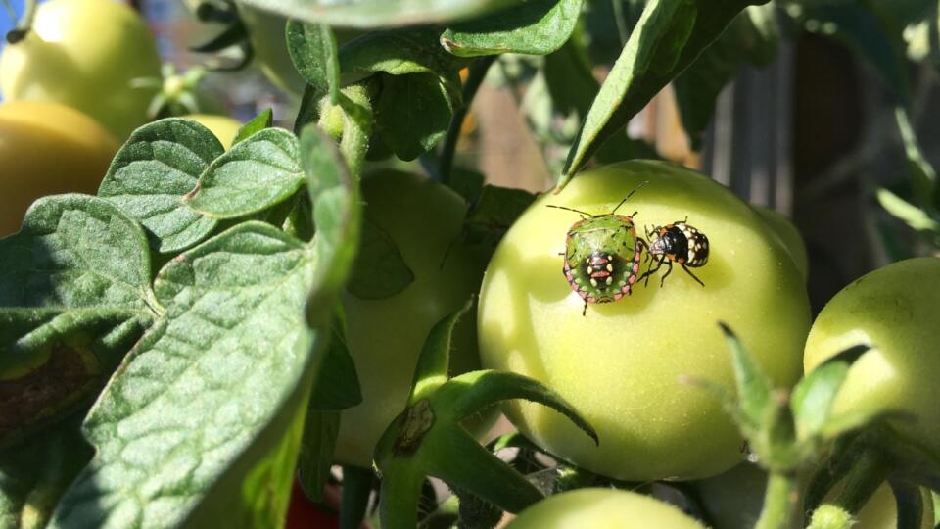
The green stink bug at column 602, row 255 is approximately 0.4 in in width.
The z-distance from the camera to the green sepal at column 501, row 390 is 7.2 in.
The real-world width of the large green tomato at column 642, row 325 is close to 1.7 in.
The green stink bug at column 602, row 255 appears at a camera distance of 7.3 in.
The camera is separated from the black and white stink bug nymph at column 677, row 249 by 7.4 in.
